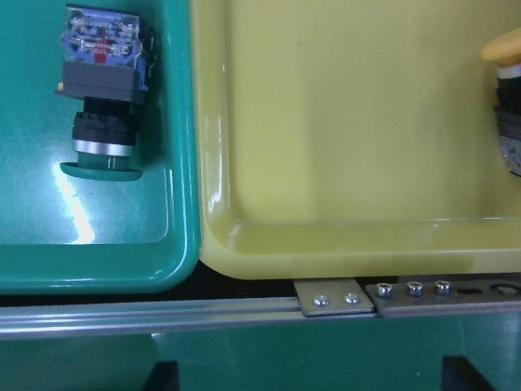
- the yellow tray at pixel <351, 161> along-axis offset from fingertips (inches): 4
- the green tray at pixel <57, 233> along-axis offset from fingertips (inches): 3
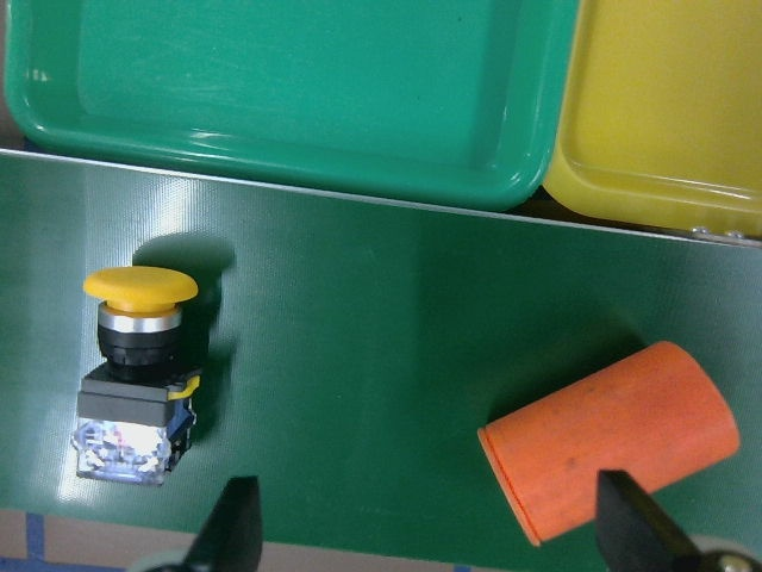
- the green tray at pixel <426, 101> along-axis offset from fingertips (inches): 5
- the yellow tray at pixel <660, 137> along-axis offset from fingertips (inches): 5
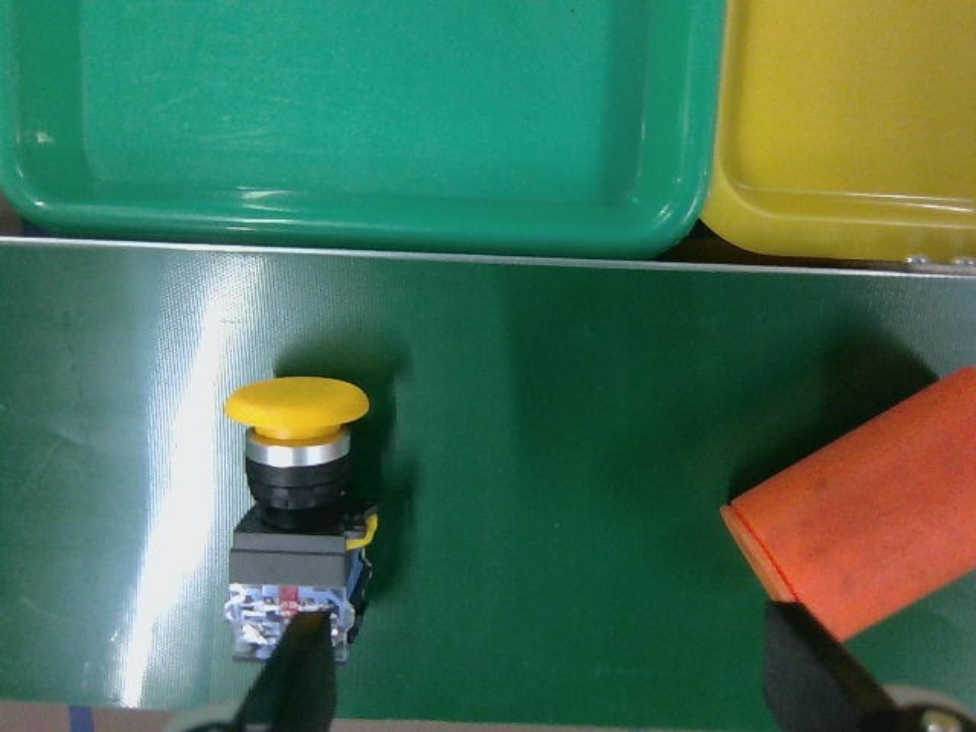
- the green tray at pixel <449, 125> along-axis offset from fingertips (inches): 5
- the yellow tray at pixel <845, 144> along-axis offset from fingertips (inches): 5
